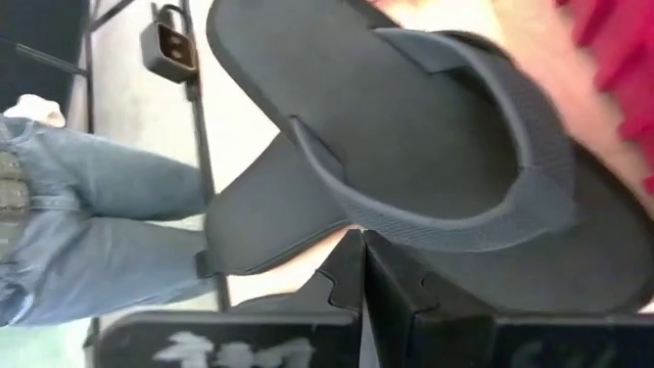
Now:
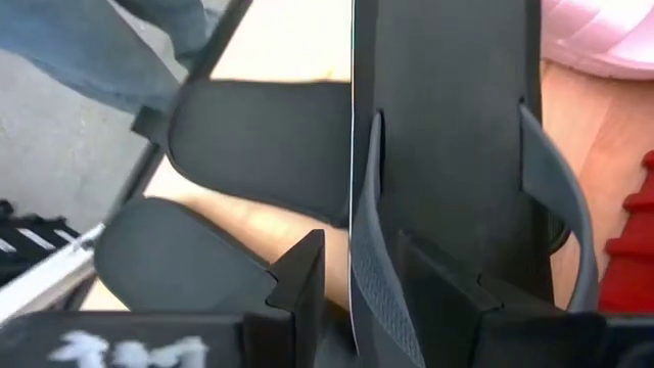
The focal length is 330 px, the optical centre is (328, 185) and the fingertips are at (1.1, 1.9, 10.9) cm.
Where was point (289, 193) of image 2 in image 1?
[313, 223]
